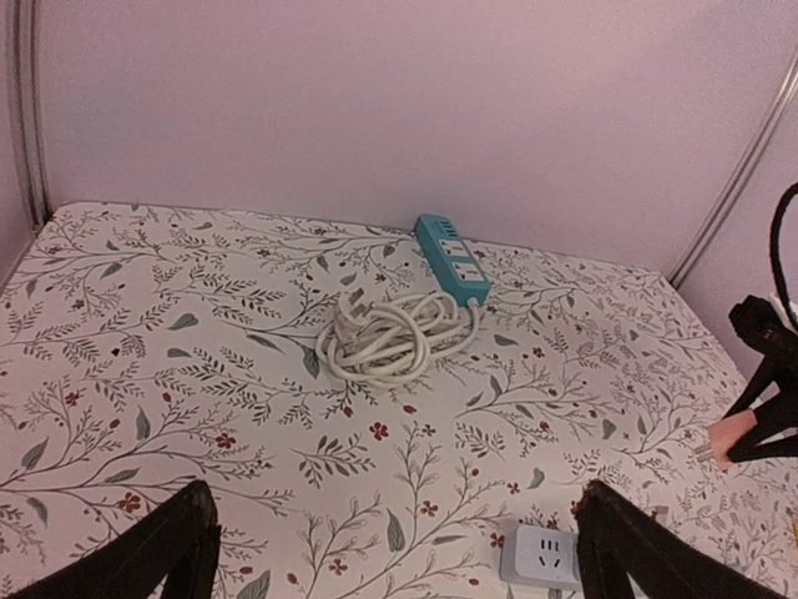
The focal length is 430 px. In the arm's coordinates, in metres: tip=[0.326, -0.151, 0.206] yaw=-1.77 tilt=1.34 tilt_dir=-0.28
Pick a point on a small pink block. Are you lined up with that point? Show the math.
Small pink block: at (727, 431)
Spot straight below the gripper: below the image
Gap right in the image ~ 0.283 m
Gap up in the image ~ 0.087 m
Image right, in the arm's axes = (cos(yaw), sin(yaw)) = (cos(-1.77), sin(-1.77)) = (-0.198, -0.980)
Image up, in the arm's axes = (-sin(yaw), cos(yaw)) = (0.980, -0.198)
Move = gap right * image right + gap up * image up = 0.283 * (-0.198, -0.980) + 0.087 * (0.980, -0.198) = (0.029, -0.295) m
Target = tip + move = (0.326, -0.151) + (0.029, -0.295) = (0.355, -0.446) m
Distance to move = sqrt(0.029**2 + (-0.295)**2) = 0.296 m
Lined up (within 0.02 m)? 0.296 >= 0.02, so no
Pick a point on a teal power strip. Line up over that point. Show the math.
Teal power strip: at (461, 277)
Spot straight below the gripper: below the image
Gap right in the image ~ 0.136 m
Gap up in the image ~ 0.369 m
Image right, in the arm's axes = (cos(yaw), sin(yaw)) = (cos(-1.77), sin(-1.77)) = (-0.198, -0.980)
Image up, in the arm's axes = (-sin(yaw), cos(yaw)) = (0.980, -0.198)
Move = gap right * image right + gap up * image up = 0.136 * (-0.198, -0.980) + 0.369 * (0.980, -0.198) = (0.335, -0.206) m
Target = tip + move = (0.326, -0.151) + (0.335, -0.206) = (0.661, -0.357) m
Distance to move = sqrt(0.335**2 + (-0.206)**2) = 0.393 m
Already lined up (within 0.02 m)? 0.393 >= 0.02, so no
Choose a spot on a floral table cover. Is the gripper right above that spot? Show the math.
Floral table cover: at (158, 362)
Spot straight below the gripper: below the image
Gap right in the image ~ -0.155 m
Gap up in the image ~ 0.181 m
Image right, in the arm's axes = (cos(yaw), sin(yaw)) = (cos(-1.77), sin(-1.77)) = (-0.198, -0.980)
Image up, in the arm's axes = (-sin(yaw), cos(yaw)) = (0.980, -0.198)
Move = gap right * image right + gap up * image up = -0.155 * (-0.198, -0.980) + 0.181 * (0.980, -0.198) = (0.208, 0.116) m
Target = tip + move = (0.326, -0.151) + (0.208, 0.116) = (0.534, -0.035) m
Distance to move = sqrt(0.208**2 + 0.116**2) = 0.238 m
Lined up (within 0.02 m)? 0.238 >= 0.02, so no
